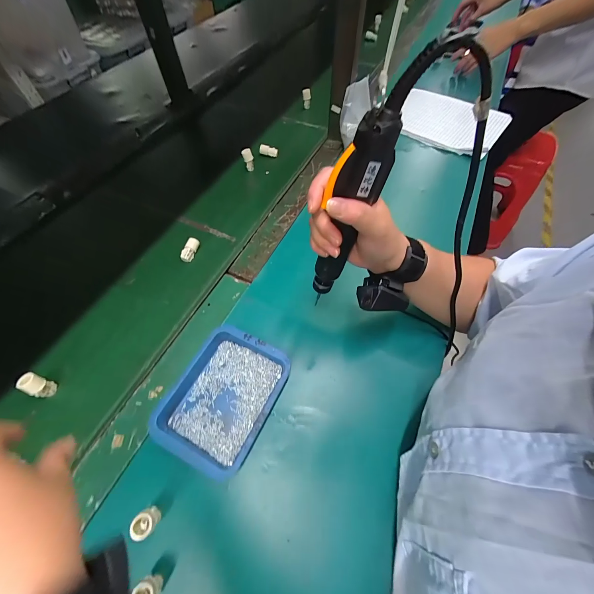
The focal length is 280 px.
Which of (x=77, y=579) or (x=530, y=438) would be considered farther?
(x=530, y=438)

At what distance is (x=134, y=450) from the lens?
0.33 metres

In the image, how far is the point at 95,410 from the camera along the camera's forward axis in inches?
15.42

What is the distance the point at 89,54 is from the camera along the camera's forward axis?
5.465 ft

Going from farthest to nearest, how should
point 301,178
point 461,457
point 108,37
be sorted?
point 108,37, point 301,178, point 461,457

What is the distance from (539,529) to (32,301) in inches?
31.72

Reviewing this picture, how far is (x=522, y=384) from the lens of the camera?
0.649 ft

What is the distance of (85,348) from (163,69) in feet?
2.28

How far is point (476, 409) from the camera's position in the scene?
0.705 feet

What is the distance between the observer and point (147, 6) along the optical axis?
0.58 meters

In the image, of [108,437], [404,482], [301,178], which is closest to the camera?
[404,482]

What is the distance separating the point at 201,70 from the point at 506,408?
1470 millimetres

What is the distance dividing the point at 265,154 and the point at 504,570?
2.320ft

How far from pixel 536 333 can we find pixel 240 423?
1.023 feet

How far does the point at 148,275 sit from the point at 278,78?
95.3 cm

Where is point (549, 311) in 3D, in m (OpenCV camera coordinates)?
(0.207, 0.012, 0.227)

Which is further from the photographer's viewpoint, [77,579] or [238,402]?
[238,402]

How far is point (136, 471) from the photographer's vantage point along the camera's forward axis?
1.156ft

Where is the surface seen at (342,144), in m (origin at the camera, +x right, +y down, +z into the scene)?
(0.105, -0.352, 0.639)

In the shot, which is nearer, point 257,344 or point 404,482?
point 404,482

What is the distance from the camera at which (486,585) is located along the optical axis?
152 mm

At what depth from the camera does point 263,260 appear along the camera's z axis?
0.48 metres

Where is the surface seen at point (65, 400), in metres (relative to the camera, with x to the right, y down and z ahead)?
(-0.315, 0.141, 0.377)
